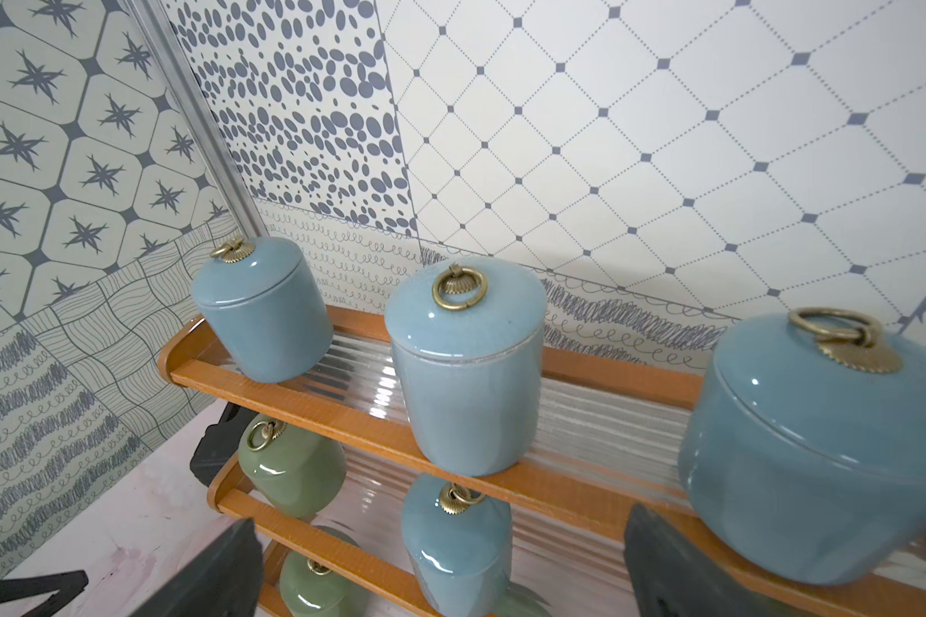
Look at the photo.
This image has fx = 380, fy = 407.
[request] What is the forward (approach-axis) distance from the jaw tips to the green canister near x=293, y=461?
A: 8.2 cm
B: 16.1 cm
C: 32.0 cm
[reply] B
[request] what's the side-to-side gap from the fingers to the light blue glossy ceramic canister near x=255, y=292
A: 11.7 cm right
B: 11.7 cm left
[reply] B
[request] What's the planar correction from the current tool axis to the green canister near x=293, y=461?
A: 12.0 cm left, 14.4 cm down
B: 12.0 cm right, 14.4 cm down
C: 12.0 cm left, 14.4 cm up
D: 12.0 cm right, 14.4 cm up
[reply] A
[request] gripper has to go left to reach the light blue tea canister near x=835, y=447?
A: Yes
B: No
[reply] B
